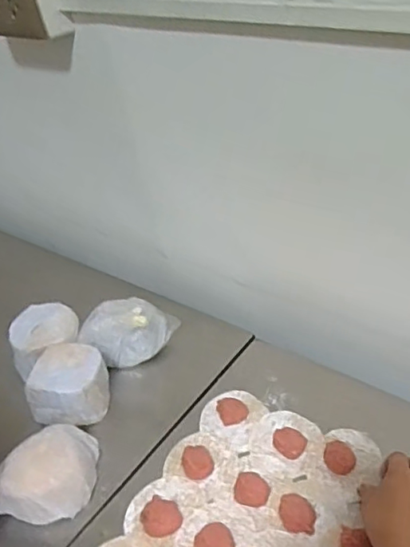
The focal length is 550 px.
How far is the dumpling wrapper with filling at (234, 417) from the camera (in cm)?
65.4
